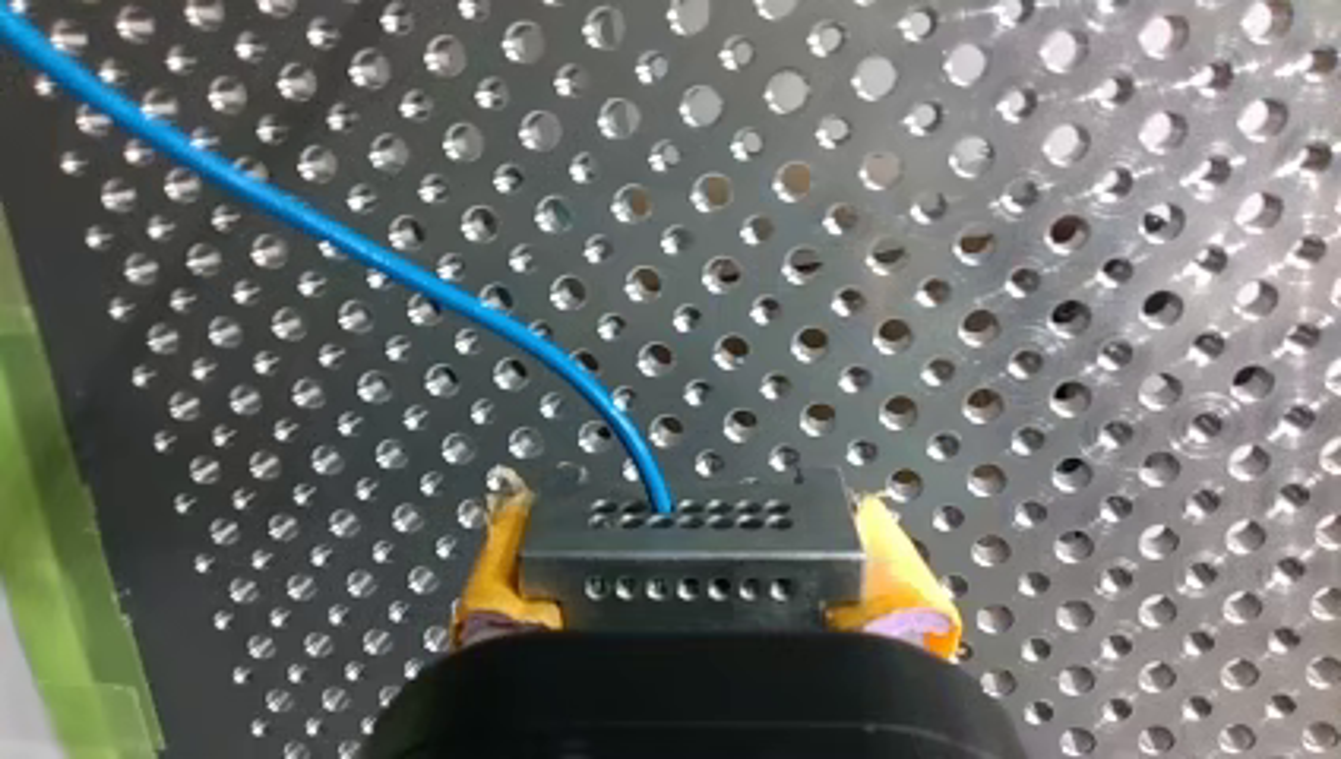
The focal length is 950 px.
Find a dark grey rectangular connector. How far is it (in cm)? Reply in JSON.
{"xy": [741, 561], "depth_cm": 12.0}
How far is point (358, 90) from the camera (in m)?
0.237
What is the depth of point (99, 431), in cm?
28.4
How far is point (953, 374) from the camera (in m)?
0.235
